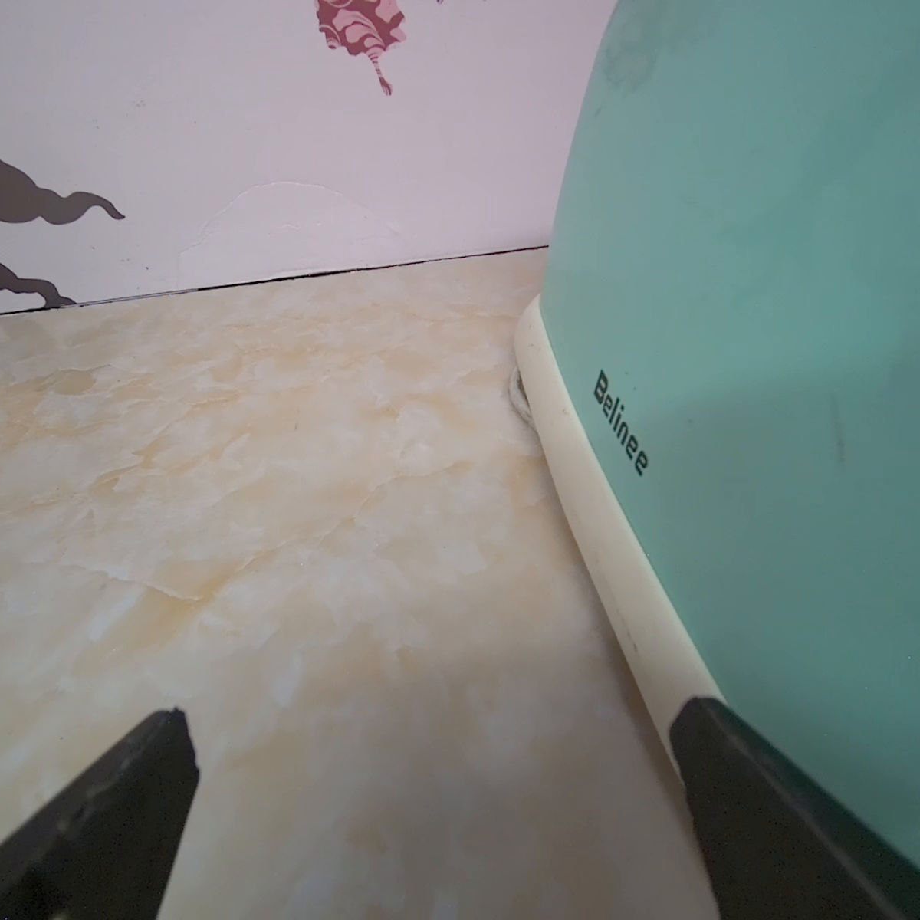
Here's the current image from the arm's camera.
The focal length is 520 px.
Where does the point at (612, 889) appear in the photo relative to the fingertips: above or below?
below
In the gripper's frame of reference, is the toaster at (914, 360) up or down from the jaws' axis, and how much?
up: 0.059 m
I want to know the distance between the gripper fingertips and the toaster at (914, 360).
0.106 m
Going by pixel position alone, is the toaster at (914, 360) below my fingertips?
no
